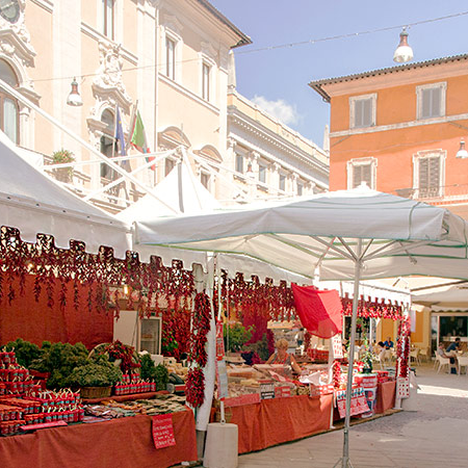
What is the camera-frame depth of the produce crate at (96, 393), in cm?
674.2
